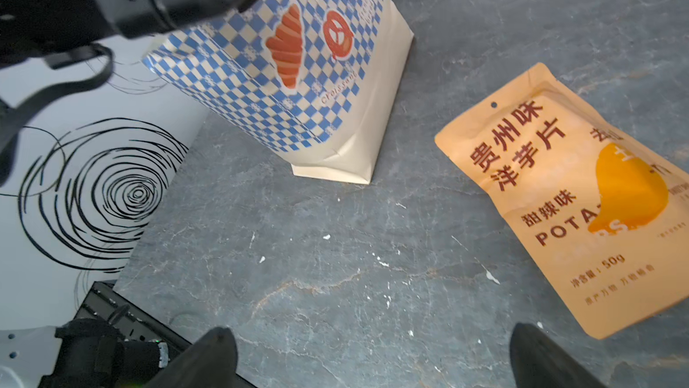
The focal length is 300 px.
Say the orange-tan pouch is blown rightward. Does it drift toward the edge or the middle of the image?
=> The edge.
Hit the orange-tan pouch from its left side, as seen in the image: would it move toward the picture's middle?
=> No.
